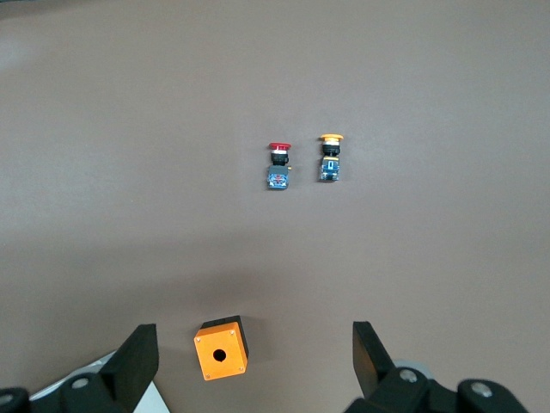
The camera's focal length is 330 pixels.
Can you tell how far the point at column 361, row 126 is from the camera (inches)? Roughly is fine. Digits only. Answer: 23
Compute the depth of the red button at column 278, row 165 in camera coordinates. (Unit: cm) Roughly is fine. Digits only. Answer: 57
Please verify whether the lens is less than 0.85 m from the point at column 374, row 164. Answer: yes
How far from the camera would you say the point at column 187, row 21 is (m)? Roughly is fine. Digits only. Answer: 0.58
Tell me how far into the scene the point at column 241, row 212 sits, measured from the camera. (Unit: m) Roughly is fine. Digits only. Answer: 0.60
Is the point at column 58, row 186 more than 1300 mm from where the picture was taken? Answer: no
